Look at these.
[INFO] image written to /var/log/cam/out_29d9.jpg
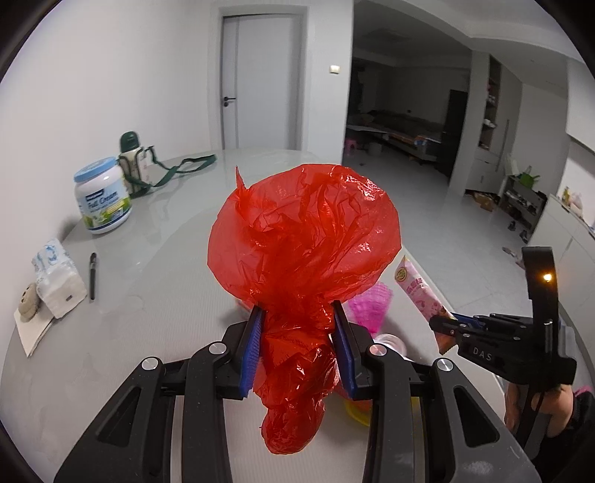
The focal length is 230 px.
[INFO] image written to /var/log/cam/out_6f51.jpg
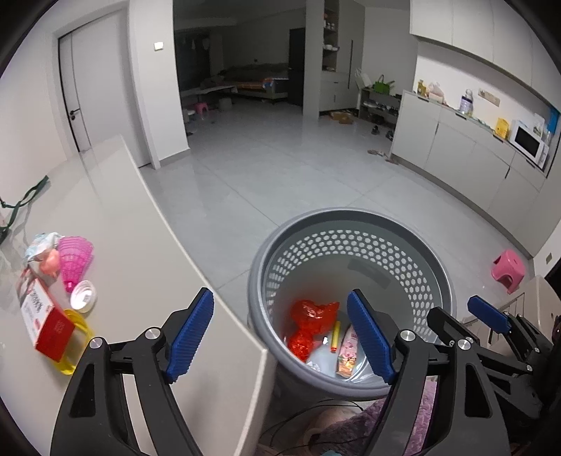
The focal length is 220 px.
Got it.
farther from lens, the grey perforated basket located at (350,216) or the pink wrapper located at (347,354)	The pink wrapper.
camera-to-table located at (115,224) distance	10.3 inches.
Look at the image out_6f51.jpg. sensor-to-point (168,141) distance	75.4 inches.
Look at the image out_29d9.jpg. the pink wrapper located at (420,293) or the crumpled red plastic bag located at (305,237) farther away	The pink wrapper.
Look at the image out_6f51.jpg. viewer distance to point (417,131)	65.6 inches.
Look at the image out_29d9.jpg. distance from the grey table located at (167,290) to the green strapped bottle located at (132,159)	18.5 inches.
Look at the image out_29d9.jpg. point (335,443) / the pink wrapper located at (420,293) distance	7.4 inches.
